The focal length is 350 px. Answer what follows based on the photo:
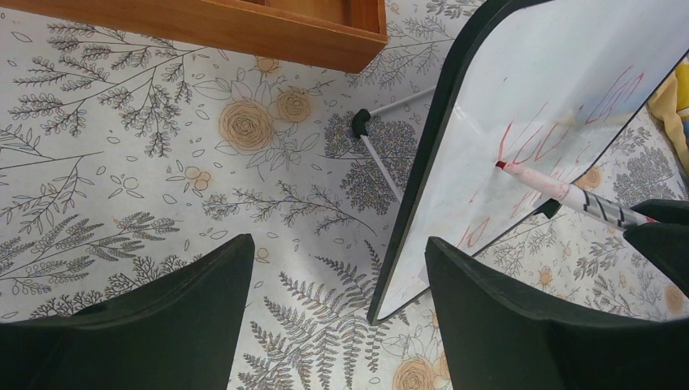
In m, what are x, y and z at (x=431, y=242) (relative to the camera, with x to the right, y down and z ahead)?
(0.034, 0.018, 0.140)

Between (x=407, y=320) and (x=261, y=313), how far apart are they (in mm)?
118

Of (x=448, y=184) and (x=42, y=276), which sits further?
(x=42, y=276)

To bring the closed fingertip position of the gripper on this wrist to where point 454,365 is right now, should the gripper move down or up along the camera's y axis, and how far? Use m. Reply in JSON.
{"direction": "down", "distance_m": 0.035}

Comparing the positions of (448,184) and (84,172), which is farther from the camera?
(84,172)

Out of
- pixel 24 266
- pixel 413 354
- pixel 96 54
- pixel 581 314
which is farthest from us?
pixel 413 354

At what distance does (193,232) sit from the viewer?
0.745 ft

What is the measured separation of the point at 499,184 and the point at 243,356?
19.0cm

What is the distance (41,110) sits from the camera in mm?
204

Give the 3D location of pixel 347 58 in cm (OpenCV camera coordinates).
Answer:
(0.1, -11.0, 27.5)

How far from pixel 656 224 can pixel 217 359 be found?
0.174 meters

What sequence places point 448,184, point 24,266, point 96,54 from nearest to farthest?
point 448,184
point 24,266
point 96,54

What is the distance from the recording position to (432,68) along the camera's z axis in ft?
1.104

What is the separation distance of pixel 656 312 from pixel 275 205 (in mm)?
486

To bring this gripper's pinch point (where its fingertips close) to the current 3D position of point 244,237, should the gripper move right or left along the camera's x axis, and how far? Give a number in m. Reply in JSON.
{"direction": "left", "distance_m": 0.038}

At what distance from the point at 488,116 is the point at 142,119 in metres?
0.211

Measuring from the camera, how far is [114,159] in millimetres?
215

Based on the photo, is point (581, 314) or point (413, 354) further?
point (413, 354)

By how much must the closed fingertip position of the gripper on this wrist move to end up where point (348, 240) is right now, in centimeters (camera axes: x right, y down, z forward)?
(0.4, 1.3, 12.2)

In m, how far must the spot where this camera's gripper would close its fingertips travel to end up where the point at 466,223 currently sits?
0.087

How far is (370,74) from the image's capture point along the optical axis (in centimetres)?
30.5

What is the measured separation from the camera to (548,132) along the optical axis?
6.92 inches

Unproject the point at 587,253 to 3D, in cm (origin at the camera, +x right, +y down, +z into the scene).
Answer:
(27.2, 6.1, 38.9)

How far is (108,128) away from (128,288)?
0.100 metres

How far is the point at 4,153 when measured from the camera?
0.636 ft

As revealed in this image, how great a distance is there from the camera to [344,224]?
0.892 feet

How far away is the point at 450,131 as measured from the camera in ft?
0.359
